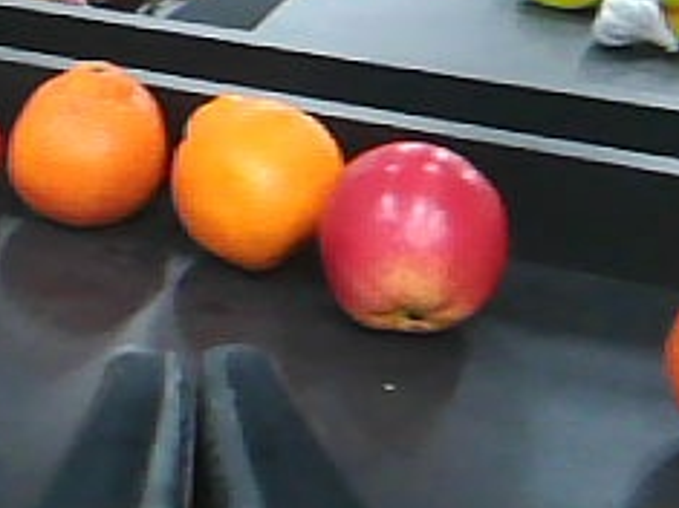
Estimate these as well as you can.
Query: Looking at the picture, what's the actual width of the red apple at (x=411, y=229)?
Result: 94 mm
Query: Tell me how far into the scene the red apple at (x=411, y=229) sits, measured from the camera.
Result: 698 mm
